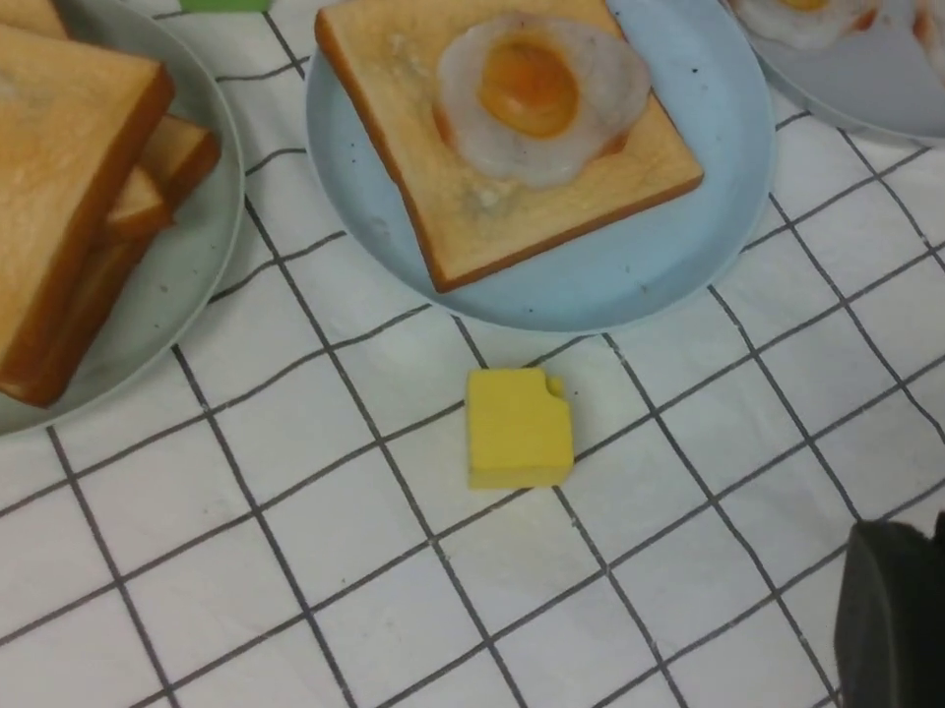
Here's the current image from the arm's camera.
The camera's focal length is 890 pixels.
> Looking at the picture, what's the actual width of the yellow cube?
3.5 cm
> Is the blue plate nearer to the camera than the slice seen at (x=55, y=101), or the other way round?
the slice
